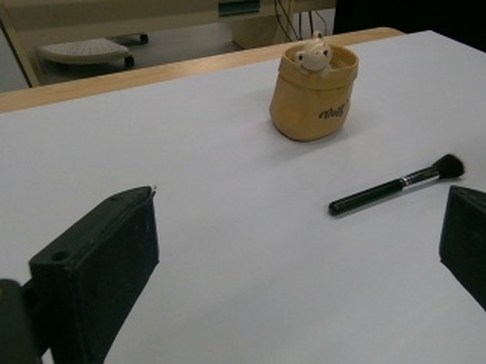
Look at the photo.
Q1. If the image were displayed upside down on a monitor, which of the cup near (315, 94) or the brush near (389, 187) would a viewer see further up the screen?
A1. the brush

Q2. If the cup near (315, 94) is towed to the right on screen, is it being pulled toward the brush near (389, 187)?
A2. yes

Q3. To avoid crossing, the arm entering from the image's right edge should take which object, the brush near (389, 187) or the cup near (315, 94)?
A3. the brush

